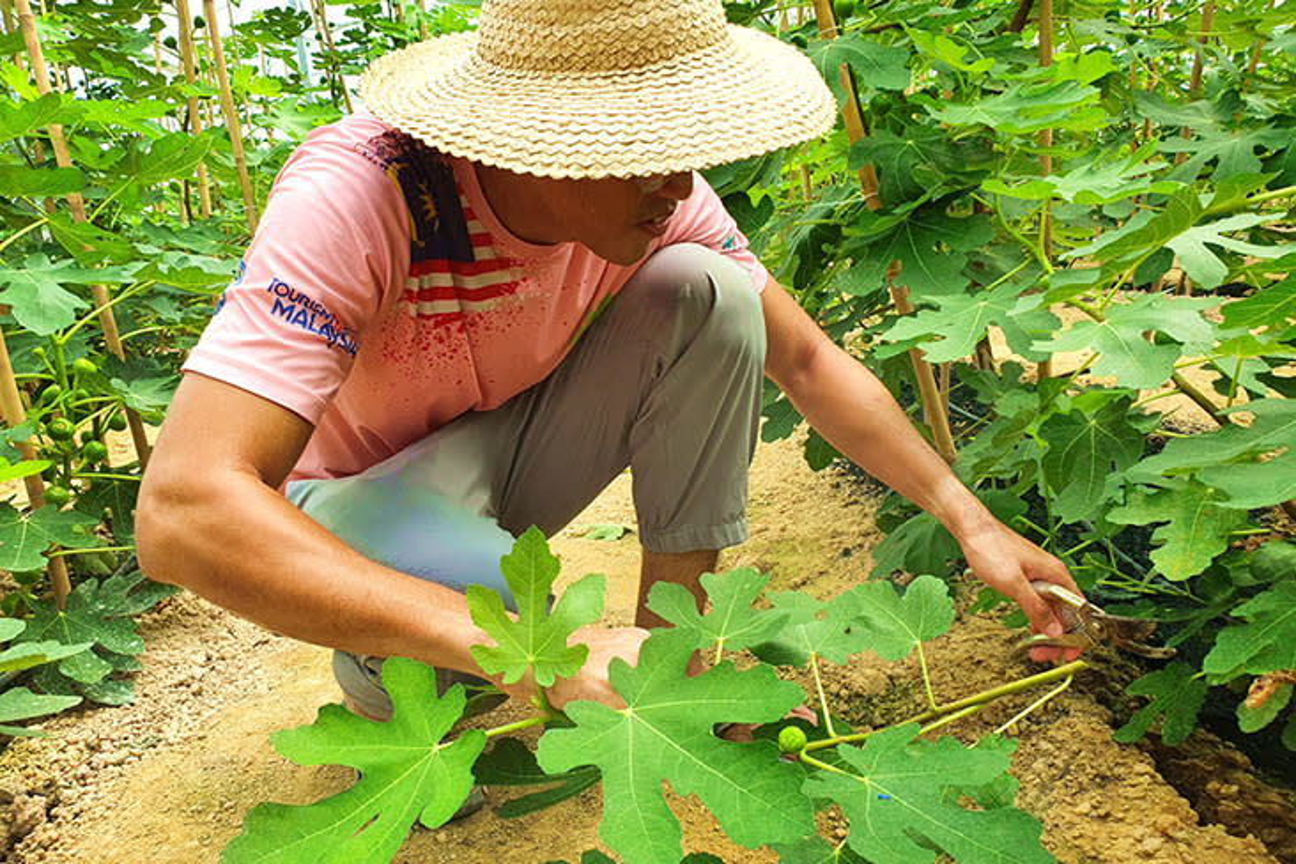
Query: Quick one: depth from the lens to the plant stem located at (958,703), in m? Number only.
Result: 1.16
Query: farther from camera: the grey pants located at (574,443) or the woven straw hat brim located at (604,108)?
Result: grey pants
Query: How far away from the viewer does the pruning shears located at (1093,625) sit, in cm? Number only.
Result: 125
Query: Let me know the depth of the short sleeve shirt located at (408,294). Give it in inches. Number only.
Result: 52
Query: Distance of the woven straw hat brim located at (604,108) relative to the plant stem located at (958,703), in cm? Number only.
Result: 54
